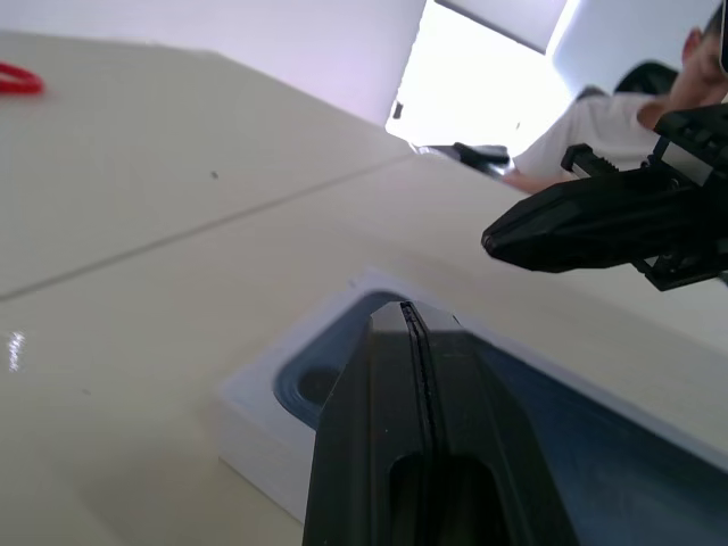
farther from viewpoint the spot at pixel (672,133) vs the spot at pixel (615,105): The spot at pixel (615,105)
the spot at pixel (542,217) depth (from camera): 16cm
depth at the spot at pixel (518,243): 16cm
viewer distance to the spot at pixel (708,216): 16cm
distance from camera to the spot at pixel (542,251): 17cm
